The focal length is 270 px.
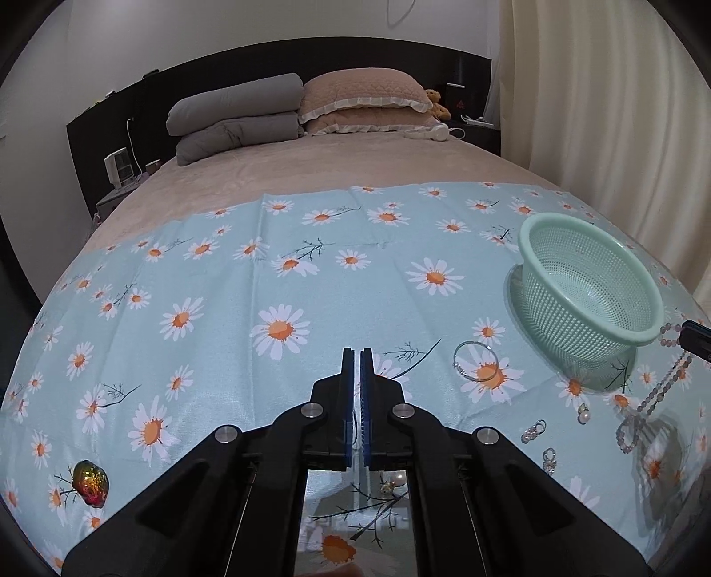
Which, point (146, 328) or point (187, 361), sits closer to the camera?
point (187, 361)

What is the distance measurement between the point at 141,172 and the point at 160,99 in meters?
0.464

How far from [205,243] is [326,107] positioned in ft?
3.365

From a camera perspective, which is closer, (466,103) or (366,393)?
(366,393)

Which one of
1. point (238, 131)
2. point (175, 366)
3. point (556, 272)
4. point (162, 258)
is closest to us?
point (175, 366)

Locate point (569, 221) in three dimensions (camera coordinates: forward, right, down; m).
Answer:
(0.271, 0.283, -0.089)

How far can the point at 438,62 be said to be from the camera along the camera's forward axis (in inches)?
50.05

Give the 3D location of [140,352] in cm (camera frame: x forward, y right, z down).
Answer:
(22.3, -23.1, 6.9)

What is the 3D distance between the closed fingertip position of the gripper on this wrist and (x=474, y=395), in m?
0.129

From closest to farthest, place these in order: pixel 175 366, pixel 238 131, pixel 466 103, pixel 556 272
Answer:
pixel 175 366 < pixel 556 272 < pixel 238 131 < pixel 466 103

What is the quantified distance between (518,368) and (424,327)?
0.330ft

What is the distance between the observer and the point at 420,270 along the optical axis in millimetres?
316

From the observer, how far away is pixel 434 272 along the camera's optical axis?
315 mm

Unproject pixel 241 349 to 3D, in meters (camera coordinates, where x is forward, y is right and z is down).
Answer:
(0.230, -0.103, 0.055)

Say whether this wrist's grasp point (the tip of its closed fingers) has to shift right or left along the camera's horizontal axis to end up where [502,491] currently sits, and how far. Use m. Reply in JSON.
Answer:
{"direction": "right", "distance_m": 0.035}

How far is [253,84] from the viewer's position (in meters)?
0.913

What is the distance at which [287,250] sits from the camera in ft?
1.132

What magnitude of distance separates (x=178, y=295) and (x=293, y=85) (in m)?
1.129

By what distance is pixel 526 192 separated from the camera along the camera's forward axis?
0.547 meters

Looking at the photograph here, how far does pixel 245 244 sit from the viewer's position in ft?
1.196

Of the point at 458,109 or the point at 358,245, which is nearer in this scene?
the point at 358,245

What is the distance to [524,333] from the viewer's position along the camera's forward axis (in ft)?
0.784

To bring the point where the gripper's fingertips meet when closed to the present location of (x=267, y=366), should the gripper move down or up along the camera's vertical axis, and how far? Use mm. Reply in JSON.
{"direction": "down", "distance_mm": 31}

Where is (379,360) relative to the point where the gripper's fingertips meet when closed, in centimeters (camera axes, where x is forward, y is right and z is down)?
(9.4, 2.1, 2.5)

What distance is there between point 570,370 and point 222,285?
0.395 m

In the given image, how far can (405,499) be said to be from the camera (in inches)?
5.51

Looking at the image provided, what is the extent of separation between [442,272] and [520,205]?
33.4 centimetres
